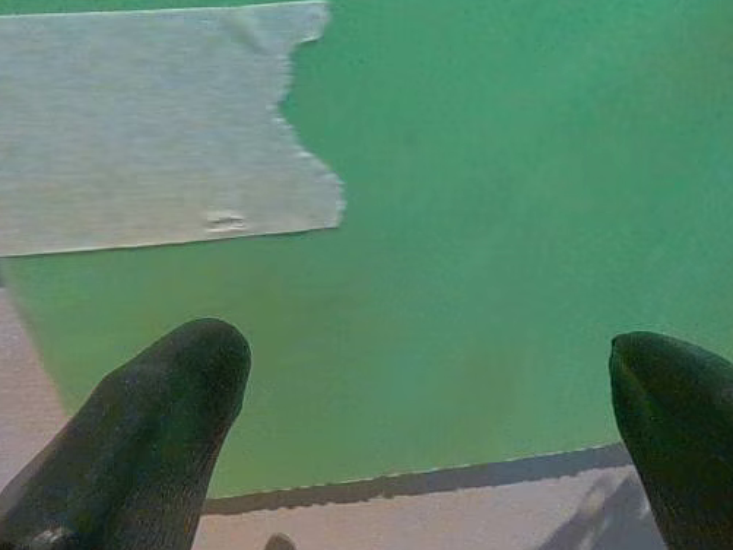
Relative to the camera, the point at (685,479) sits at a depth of 0.079 m.
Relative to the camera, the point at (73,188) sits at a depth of 0.126 m.
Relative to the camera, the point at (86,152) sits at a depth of 0.122 m.
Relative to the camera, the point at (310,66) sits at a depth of 0.121 m.
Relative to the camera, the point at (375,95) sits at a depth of 0.127 m.
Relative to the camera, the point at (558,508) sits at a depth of 0.251 m.
